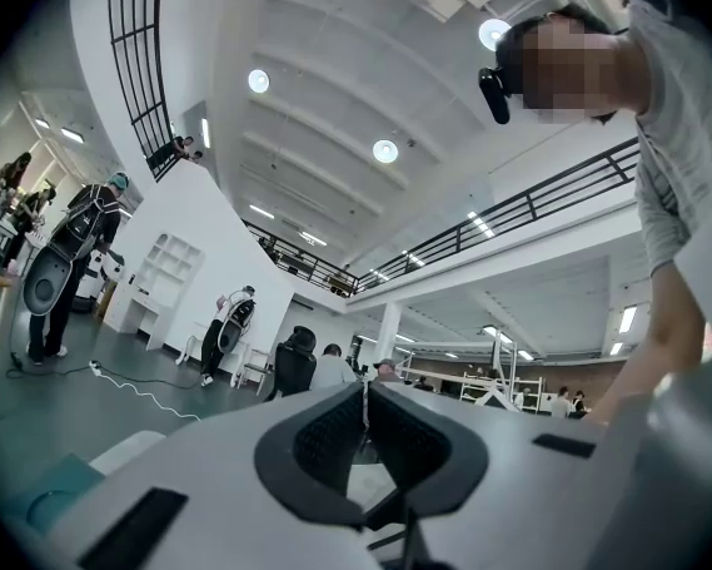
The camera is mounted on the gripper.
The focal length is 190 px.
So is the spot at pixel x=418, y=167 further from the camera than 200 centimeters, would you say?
yes
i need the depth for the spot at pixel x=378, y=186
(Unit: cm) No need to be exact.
562 centimeters
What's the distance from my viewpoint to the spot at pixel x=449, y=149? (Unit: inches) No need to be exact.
150 inches
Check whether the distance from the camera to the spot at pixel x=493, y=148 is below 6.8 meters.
yes
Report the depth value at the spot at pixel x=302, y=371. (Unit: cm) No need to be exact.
129 centimeters
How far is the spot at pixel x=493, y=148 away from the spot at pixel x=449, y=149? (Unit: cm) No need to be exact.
132 centimeters
